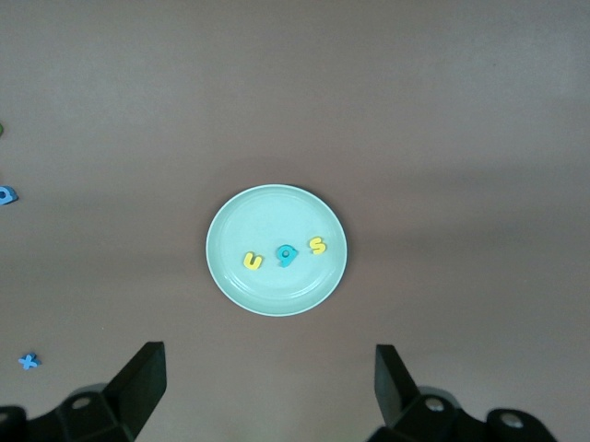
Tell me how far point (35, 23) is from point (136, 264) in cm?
33.9

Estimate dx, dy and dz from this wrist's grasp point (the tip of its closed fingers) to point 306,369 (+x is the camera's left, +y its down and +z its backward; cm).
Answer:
(-2.6, 18.3, -42.3)

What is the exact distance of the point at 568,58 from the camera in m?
0.449

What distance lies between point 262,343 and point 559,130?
20.72 inches

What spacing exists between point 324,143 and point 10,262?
0.507 meters

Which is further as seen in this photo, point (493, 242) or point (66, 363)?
point (66, 363)

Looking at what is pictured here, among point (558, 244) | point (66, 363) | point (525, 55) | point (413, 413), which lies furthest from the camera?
point (66, 363)

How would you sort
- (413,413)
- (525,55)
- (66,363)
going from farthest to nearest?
(66,363), (525,55), (413,413)

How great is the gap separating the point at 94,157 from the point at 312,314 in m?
0.391

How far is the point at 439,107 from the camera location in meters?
0.468

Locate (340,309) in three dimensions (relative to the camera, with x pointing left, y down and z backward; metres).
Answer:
(-0.067, 0.136, -0.554)

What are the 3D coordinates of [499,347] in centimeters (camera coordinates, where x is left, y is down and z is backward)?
(-32.5, 20.2, -56.9)

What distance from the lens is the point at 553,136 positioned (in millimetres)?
476

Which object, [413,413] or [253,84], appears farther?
[253,84]

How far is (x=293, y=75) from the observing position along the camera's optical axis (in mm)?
459

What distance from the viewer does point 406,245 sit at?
0.523 meters

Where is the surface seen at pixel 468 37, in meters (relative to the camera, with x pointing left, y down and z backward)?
(-0.215, -0.233, -0.444)

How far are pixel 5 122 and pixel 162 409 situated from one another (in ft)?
1.664

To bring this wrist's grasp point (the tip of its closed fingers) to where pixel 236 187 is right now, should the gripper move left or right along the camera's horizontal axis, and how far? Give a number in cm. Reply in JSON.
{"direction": "left", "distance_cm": 7.5}

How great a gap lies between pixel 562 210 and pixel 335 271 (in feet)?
1.104

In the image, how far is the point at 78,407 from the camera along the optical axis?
10.2 cm

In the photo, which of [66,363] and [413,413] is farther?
[66,363]

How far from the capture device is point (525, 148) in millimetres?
481

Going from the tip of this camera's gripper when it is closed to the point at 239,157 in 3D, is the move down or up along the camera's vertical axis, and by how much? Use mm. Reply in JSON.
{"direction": "up", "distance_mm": 150}

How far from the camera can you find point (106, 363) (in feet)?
1.928

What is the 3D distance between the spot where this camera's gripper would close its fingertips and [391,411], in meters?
0.060

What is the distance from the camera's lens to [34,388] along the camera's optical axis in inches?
23.72
